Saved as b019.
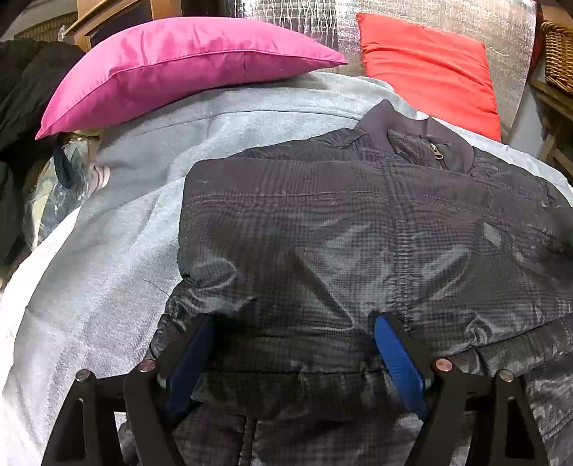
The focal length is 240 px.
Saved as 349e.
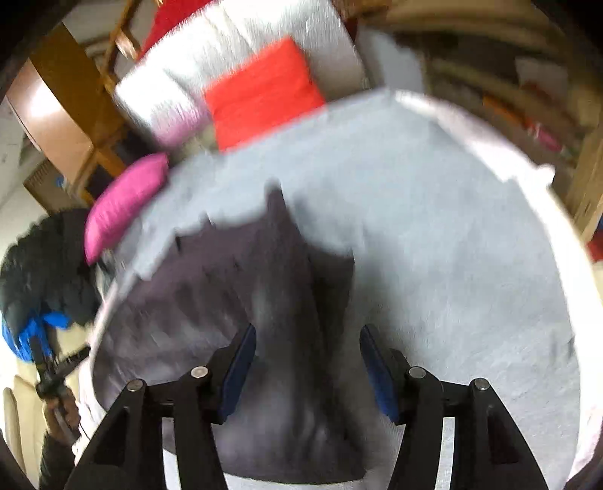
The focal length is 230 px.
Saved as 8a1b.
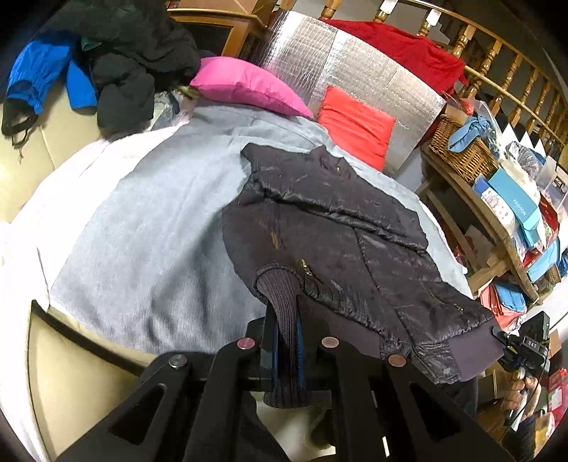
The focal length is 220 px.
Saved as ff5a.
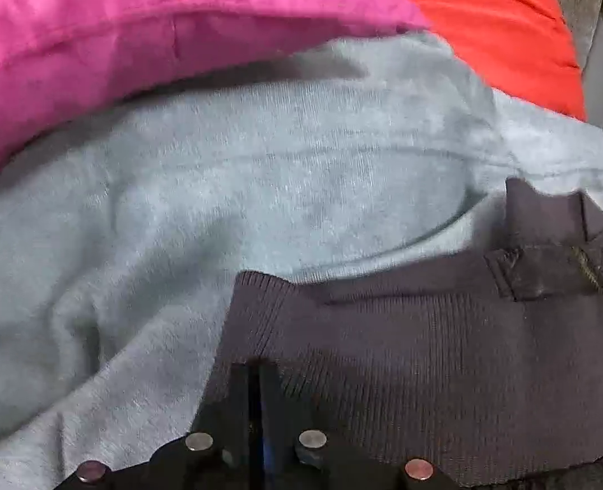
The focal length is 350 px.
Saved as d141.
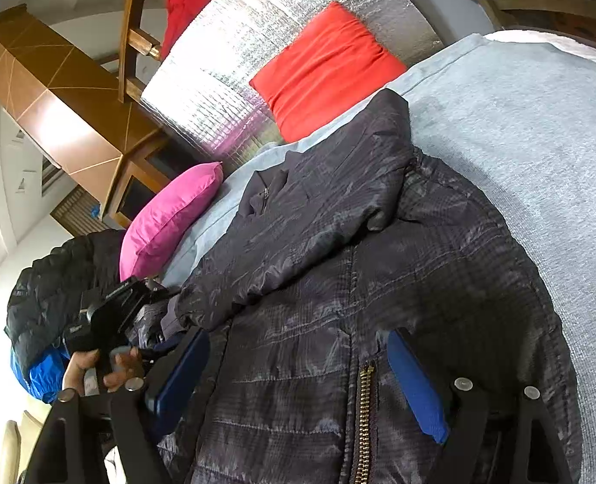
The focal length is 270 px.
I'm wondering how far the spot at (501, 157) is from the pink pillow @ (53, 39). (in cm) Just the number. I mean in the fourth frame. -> 29.8
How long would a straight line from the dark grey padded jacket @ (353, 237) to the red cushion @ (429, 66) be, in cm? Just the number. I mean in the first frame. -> 61.9
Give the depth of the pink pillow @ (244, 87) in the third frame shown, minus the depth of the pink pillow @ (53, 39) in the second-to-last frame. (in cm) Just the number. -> 41.0
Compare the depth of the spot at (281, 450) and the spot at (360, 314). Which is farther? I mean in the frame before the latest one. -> spot at (360, 314)
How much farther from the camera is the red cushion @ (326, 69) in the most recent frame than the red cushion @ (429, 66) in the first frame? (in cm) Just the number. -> 20.1
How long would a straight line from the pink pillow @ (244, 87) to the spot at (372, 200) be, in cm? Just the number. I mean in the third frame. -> 46.8
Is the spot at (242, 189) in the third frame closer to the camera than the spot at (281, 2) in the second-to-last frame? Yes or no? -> No.
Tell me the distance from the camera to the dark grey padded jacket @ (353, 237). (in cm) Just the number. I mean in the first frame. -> 12.5
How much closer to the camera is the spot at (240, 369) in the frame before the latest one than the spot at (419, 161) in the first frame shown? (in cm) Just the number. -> 12.1
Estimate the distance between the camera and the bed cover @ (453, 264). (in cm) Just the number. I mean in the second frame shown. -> 18.4
